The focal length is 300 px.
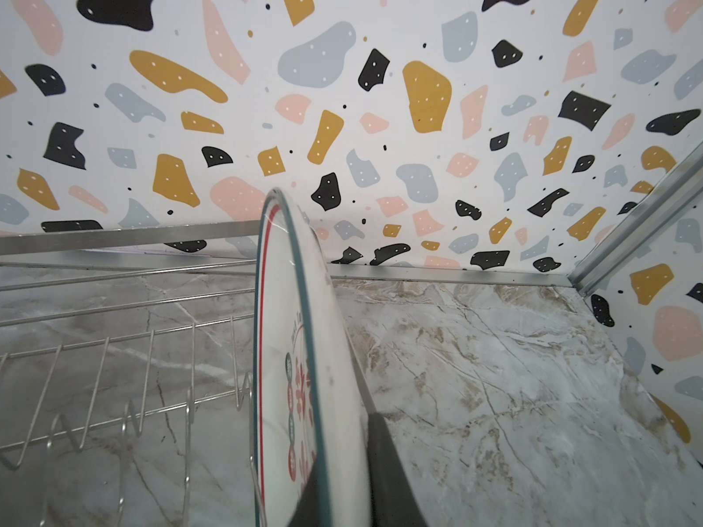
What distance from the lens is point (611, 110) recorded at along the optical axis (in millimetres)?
286

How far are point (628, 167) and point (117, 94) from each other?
51.9 centimetres

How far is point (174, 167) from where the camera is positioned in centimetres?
28.3

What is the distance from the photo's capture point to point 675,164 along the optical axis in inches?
13.33

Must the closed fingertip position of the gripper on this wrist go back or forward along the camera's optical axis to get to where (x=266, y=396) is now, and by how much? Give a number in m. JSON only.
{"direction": "forward", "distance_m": 0.106}

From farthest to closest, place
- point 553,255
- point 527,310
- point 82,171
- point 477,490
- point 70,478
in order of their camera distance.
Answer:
point 553,255 → point 527,310 → point 82,171 → point 477,490 → point 70,478

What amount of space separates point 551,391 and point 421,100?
30.2cm

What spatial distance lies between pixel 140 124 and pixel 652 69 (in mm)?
459

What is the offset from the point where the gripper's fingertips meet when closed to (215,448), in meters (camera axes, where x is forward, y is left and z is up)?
(0.128, 0.102, -0.079)

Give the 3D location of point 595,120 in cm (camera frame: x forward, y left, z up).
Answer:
(29.1, -24.6, 13.5)

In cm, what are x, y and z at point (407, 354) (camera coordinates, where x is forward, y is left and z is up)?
(30.1, -5.7, -8.7)

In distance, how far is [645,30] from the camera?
0.240 metres

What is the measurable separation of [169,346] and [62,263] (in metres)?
0.153

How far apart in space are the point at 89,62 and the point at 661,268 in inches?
24.85

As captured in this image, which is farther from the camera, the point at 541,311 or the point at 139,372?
the point at 541,311

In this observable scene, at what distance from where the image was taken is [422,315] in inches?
13.25

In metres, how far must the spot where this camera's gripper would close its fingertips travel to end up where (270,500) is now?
0.130

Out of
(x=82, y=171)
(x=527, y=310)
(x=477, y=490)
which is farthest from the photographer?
(x=527, y=310)

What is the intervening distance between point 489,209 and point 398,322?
17.3 centimetres

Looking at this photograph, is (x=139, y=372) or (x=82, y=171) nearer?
(x=139, y=372)

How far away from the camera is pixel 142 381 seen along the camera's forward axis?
243 millimetres

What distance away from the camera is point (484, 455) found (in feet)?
0.828

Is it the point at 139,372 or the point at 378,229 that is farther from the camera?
the point at 378,229

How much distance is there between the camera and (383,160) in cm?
30.0

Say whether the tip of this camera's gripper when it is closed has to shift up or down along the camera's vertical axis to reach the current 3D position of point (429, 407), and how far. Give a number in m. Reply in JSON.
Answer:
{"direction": "down", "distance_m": 0.074}

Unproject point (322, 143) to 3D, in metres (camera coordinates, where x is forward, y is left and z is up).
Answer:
(0.282, 0.027, 0.107)

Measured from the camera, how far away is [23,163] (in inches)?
10.48
